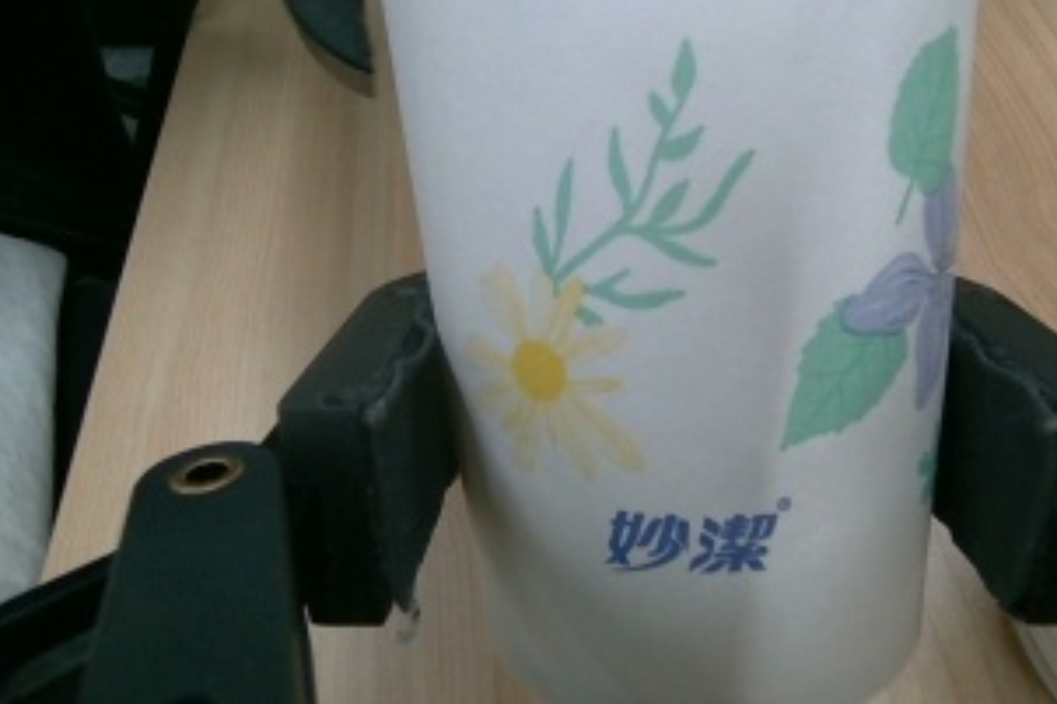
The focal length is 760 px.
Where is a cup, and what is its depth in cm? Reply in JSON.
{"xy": [680, 29], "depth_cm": 5.9}
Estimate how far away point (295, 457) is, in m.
0.069
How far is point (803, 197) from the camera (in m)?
0.063
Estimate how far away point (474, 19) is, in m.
0.063
